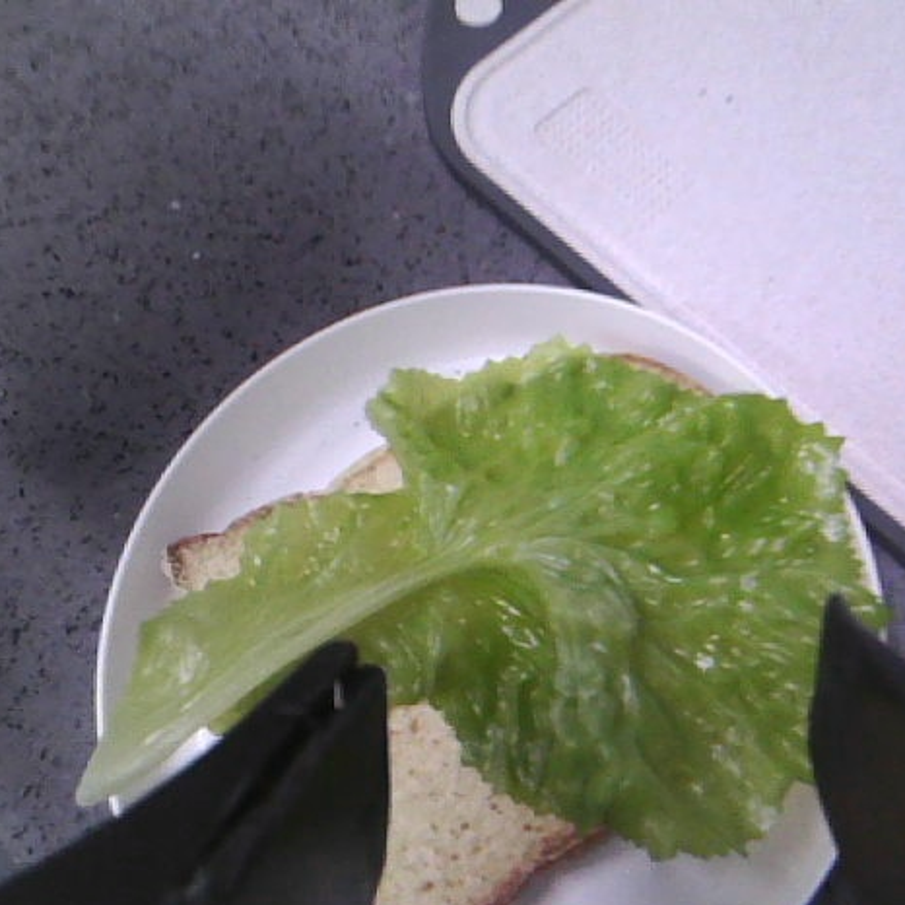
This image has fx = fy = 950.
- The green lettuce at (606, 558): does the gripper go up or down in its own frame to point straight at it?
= down
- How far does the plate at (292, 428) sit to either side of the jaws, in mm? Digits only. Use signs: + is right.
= -80
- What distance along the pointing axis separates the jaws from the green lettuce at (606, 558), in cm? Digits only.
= 8.7
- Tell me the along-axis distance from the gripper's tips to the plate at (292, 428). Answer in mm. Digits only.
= 144
